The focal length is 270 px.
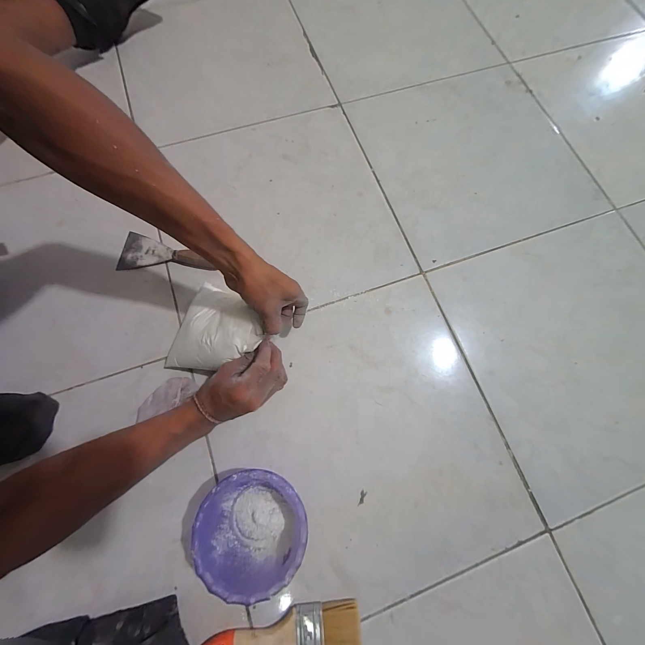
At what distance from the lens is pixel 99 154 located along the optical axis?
22.2 cm

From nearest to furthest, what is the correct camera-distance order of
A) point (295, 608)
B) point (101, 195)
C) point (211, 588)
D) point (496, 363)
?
point (101, 195), point (211, 588), point (295, 608), point (496, 363)

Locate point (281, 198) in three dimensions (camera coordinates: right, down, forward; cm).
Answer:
(-7.5, -22.7, 49.6)

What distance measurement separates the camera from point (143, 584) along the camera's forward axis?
0.34 m

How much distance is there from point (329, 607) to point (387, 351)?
33.1cm

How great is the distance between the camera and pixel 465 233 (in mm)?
487

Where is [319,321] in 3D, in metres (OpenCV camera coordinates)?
(-0.006, -0.001, 0.435)

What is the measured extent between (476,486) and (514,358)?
0.20 meters

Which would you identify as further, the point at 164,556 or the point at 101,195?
the point at 164,556

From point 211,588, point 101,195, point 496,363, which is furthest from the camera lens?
point 496,363

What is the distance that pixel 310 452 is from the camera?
1.270 ft

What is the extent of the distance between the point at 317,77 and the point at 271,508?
31.75 inches

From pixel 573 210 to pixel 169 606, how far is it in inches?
34.33

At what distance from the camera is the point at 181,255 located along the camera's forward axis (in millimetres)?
443

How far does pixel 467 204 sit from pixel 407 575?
23.13 inches

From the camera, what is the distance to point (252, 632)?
32.8 cm

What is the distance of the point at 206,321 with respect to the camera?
37.4cm

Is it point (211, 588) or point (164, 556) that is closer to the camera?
point (211, 588)

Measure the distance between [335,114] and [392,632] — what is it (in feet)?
2.75

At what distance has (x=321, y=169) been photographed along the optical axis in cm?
51.0

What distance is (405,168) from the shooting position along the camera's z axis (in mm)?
513

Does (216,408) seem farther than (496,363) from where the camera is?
No

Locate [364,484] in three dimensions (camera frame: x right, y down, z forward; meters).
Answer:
(0.058, 0.225, 0.377)
